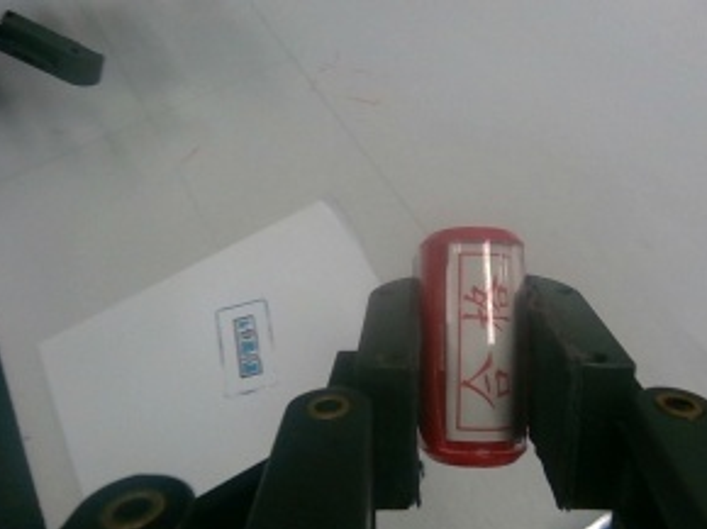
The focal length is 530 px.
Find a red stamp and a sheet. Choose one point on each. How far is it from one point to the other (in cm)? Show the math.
Red stamp: pixel (471, 354), depth ~ 9.5 cm
Sheet: pixel (188, 366), depth ~ 23.4 cm
Gap in the image plane ~ 11.4 cm
Depth gap = 23.4 - 9.5 = 13.9 cm
Total distance = sqrt(gap in the image plane**2 + depth gap**2) = sqrt(11.4**2 + 13.9**2) = 18.0 cm
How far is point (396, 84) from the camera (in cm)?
31.5
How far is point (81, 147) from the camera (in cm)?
29.5
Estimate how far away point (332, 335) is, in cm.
24.0
